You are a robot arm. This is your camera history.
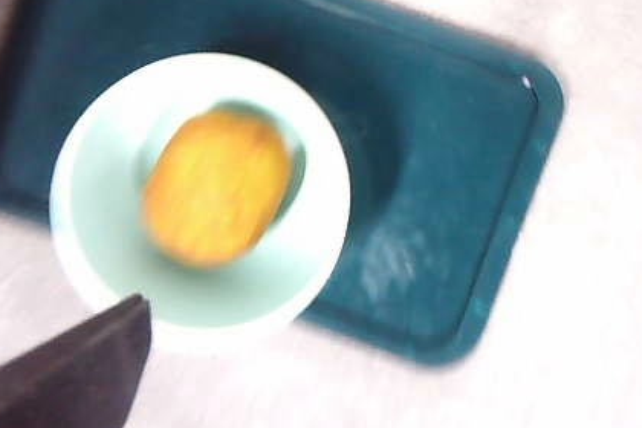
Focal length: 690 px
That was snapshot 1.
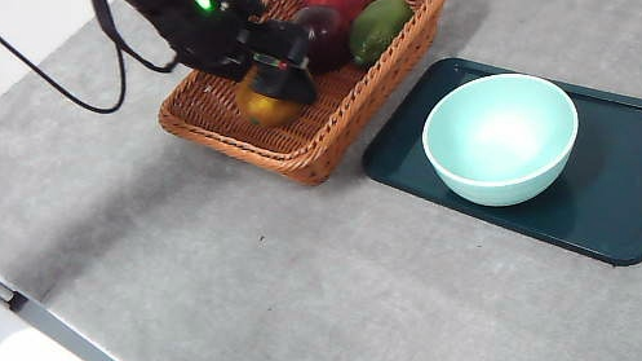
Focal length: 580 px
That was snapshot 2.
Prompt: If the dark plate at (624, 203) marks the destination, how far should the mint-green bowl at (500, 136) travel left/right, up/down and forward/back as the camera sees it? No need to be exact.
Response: right 0.09 meters, down 0.06 meters and back 0.05 meters

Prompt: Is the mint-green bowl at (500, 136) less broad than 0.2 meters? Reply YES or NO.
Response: YES

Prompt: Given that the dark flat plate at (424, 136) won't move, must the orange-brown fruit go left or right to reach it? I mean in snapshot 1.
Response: right

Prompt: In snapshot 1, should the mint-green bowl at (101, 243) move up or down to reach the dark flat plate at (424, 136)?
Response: up

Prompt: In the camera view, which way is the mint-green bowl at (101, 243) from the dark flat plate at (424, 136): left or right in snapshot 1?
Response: left

